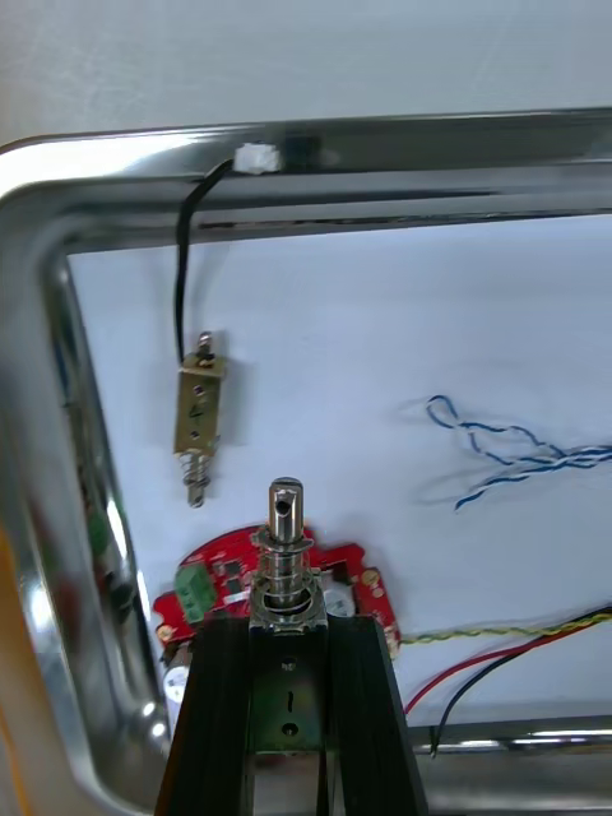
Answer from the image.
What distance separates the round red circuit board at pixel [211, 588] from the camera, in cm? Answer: Roughly 18.7 cm from the viewpoint.
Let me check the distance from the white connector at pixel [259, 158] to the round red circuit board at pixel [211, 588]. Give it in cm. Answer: About 14.7 cm, straight-line.
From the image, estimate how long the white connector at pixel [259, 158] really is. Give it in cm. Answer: 1.1 cm, roughly.
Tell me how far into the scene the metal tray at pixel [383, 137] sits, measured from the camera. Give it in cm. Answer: 11.7 cm from the camera.
